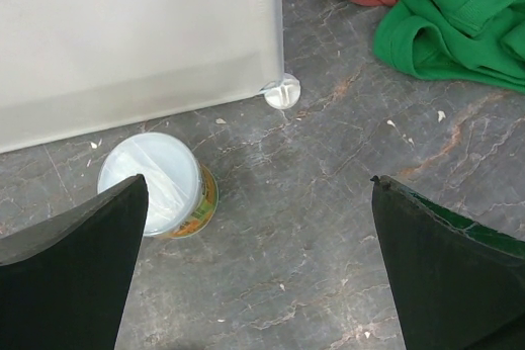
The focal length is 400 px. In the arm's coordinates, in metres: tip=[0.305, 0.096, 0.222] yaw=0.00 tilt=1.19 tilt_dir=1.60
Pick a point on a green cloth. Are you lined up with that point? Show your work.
Green cloth: pixel (482, 14)
Going straight down, the gripper lands at: (280, 234)
Error right in the image ~ 0.173 m
Error up in the image ~ 0.171 m
Image right, in the arm's axes = (cos(yaw), sin(yaw)) = (cos(0.00), sin(0.00)) = (1.000, 0.000)
Image up, in the arm's axes = (-sin(yaw), cos(yaw)) = (0.000, 1.000)
Move = error right * image right + error up * image up = 0.173 * (1.000, 0.000) + 0.171 * (0.000, 1.000) = (0.173, 0.171) m
New position = tip + move = (0.305, 0.096) + (0.173, 0.171) = (0.478, 0.267) m
Distance to move = sqrt(0.173**2 + 0.171**2) = 0.243 m
Lined up (within 0.02 m)? 0.243 >= 0.02, so no
